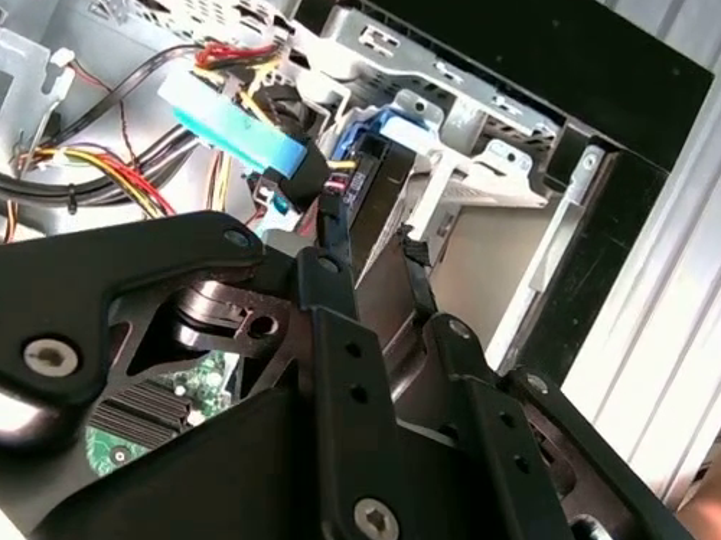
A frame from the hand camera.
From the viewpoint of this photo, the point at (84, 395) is 6.4 cm away.
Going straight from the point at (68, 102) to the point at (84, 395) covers 30.0 cm.
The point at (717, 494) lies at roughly 41.6 cm from the camera.
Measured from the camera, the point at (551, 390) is 12.3 cm away.
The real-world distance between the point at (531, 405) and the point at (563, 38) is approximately 12.1 cm.
